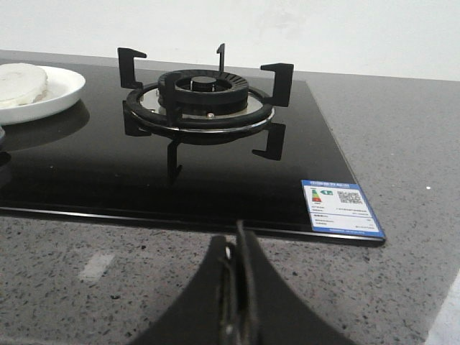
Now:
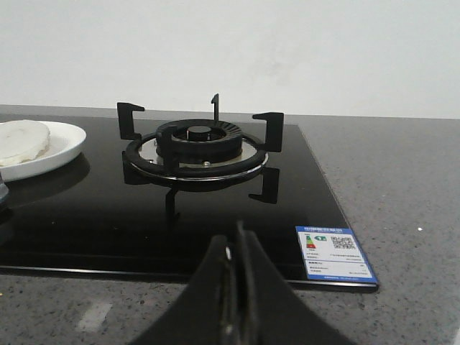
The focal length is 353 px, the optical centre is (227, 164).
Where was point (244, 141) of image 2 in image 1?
[249, 95]
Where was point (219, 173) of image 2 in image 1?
[223, 125]
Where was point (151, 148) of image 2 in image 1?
[153, 98]
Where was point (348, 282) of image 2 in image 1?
[353, 236]
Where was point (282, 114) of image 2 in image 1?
[291, 65]
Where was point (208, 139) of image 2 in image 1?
[213, 90]
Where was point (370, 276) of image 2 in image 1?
[377, 230]
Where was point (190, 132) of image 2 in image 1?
[194, 82]
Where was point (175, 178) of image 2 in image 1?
[177, 129]
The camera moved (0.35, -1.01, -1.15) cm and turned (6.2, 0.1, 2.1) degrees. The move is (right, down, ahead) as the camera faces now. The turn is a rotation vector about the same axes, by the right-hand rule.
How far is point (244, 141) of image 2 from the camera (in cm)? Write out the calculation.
Same point in image 1: (249, 95)
Lens distortion: small
Without the rotation = (249, 95) rotated by (-6.2, -0.1, -2.1) degrees = (246, 133)
Parallax in y = 133 - 141 = -8 px, too small to triangulate
Depth by eye ~ 48.1 cm
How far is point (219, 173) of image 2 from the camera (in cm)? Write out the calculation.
Same point in image 1: (223, 125)
Lens distortion: small
Without the rotation = (223, 125) rotated by (-6.2, -0.1, -2.1) degrees = (222, 164)
Parallax in y = 164 - 173 = -9 px, too small to triangulate
Depth by eye ~ 37.9 cm
